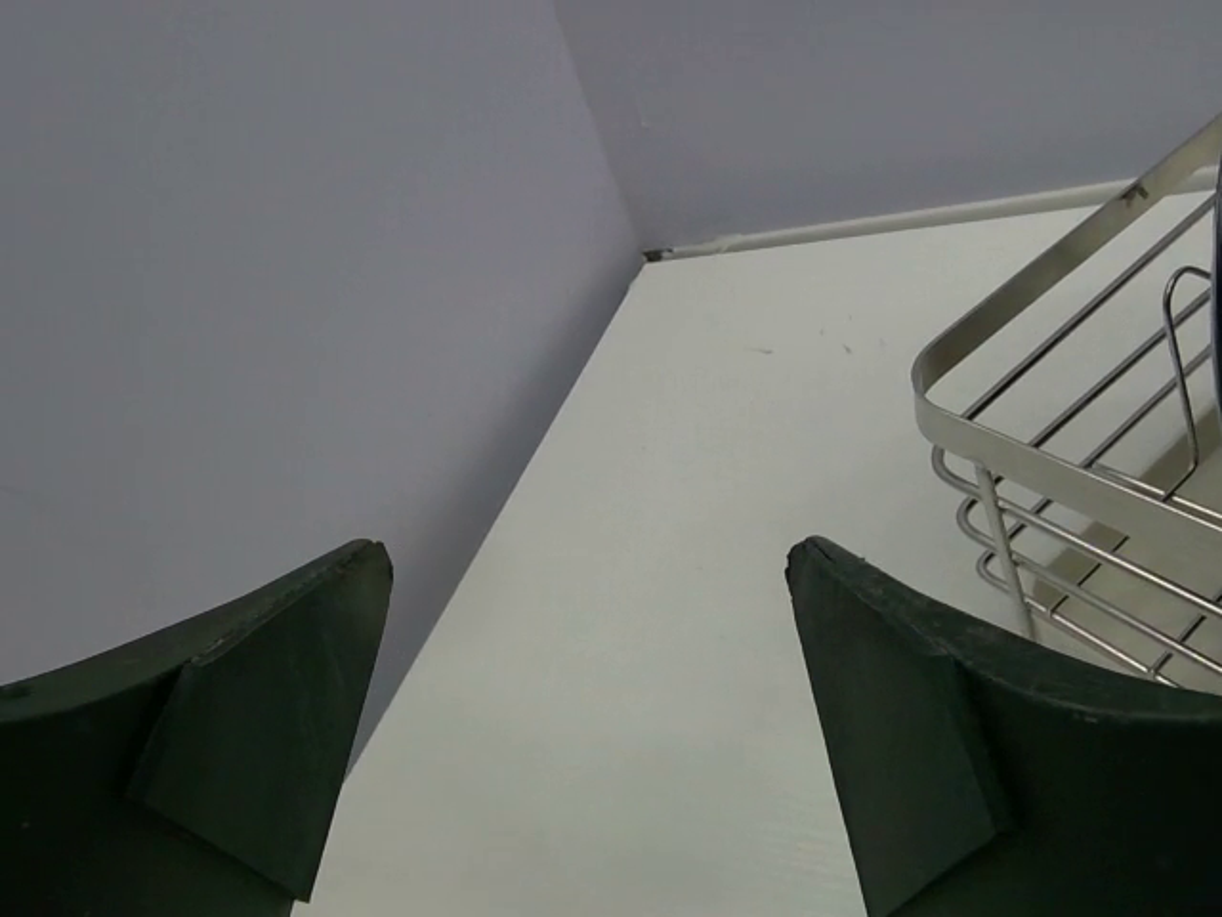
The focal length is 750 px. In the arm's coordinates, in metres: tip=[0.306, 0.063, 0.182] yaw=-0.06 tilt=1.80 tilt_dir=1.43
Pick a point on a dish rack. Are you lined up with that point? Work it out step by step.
Dish rack: pixel (1075, 438)
Where the gripper would land if it went straight down: (765, 897)
Error right in the image ≈ 0.172 m
Error up in the image ≈ 0.165 m
Image right, in the arm's axes = (cos(yaw), sin(yaw)) = (cos(-0.06), sin(-0.06)) = (0.998, -0.060)
Image up, in the arm's axes = (-sin(yaw), cos(yaw)) = (0.060, 0.998)
Move = error right × image right + error up × image up = 0.172 × (0.998, -0.060) + 0.165 × (0.060, 0.998) = (0.182, 0.154) m
New position = tip + move = (0.306, 0.063) + (0.182, 0.154) = (0.488, 0.217) m
Distance to move = √(0.182² + 0.154²) = 0.238 m
Lined up (within 0.02 m)? 0.238 ≥ 0.02, so no
